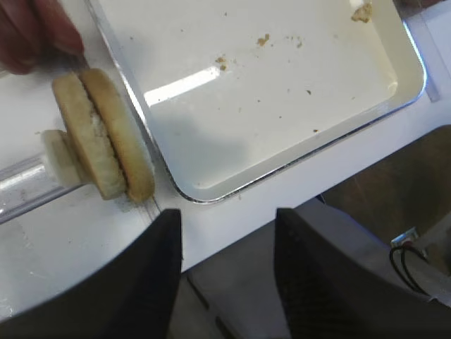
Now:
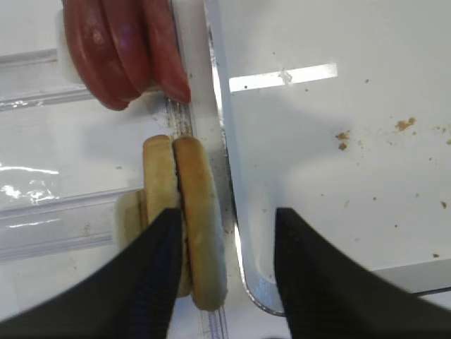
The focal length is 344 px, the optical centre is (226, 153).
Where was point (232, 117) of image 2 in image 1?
[127, 65]
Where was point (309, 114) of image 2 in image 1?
[189, 49]
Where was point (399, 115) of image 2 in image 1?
[256, 34]
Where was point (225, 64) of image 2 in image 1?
[107, 23]
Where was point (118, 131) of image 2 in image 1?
[28, 101]
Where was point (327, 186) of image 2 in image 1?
[220, 101]
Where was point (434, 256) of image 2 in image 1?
[314, 131]
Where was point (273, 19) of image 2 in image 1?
out of view
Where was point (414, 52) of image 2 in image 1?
out of view
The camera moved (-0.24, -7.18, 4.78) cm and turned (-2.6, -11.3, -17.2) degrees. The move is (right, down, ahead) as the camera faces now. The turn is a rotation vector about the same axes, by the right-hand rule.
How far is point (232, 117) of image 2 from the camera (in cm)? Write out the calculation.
Match in image 1: (127, 65)
Lens distortion: small
Corrected for the turn = (127, 65) rotated by (2.6, 11.3, 17.2) degrees = (227, 36)
Disparity in y = 36 - 117 = -81 px
Pixels from centre = 36 - 153 = -117 px
Depth = (focal length · move down - pixels from centre · move ahead) / disparity = (344 · (-7.18) - (-117) · 4.78) / (-81) = (-2469.92 - (-559.26)) / (-81) = -1910.66 / (-81) = 23.6 cm
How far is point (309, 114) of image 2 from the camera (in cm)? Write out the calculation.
Match in image 1: (189, 49)
Lens distortion: small
Corrected for the turn = (189, 49) rotated by (2.6, 11.3, 17.2) degrees = (292, 35)
Disparity in y = 35 - 114 = -79 px
Pixels from centre = 35 - 153 = -118 px
Depth = (focal length · move down - pixels from centre · move ahead) / disparity = (344 · (-7.18) - (-118) · 4.78) / (-79) = (-2469.92 - (-564.04)) / (-79) = -1905.88 / (-79) = 24.1 cm
